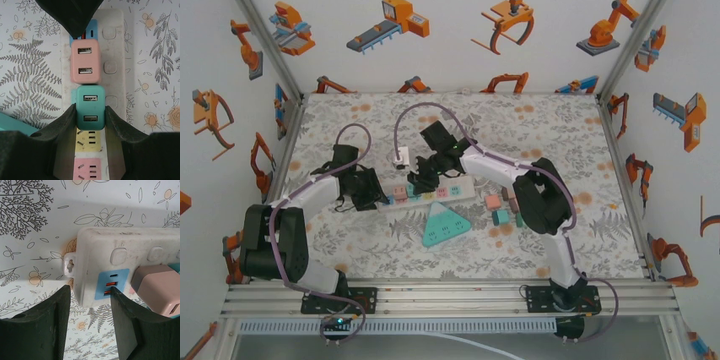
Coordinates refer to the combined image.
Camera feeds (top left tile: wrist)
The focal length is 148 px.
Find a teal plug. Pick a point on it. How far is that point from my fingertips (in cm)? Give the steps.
Where the fingertips would meet: pixel (91, 108), depth ≈ 14.9 cm
Teal plug: pixel (90, 106), depth ≈ 13.0 cm
Ahead = object depth − fingertip depth = 13.0 − 14.9 = -1.9 cm
Right of the fingertips ≈ 0.0 cm
Down from the fingertips ≈ -0.4 cm
Straight-line distance = √(ahead² + right² + down²) = √((-1.9)² + 0.0² + (-0.4)²) = 1.9 cm
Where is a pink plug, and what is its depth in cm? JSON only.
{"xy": [85, 61], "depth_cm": 13.1}
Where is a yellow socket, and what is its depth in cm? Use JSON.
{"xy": [89, 141], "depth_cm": 17.9}
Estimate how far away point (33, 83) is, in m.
0.210
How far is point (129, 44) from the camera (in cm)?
20.7
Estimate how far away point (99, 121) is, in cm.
13.0
